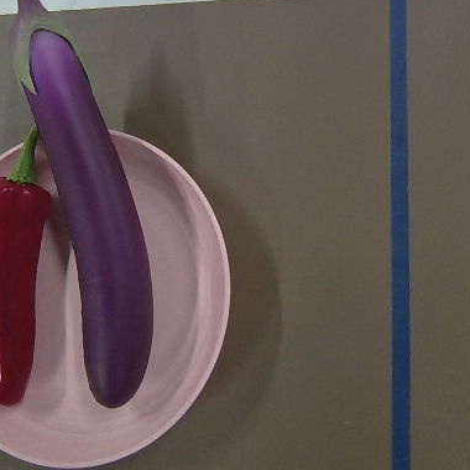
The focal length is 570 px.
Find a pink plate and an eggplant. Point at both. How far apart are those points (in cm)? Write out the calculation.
Pink plate: at (59, 427), depth ≈ 34.7 cm
Eggplant: at (103, 223), depth ≈ 30.0 cm
Gap in the image plane ≈ 13.3 cm
Depth gap = 34.7 - 30.0 = 4.7 cm
Total distance = √(gap in the image plane² + depth gap²) = √(13.3² + 4.7²) = 14.1 cm
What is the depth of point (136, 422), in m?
0.336
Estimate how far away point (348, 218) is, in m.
0.346
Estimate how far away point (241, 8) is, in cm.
38.5
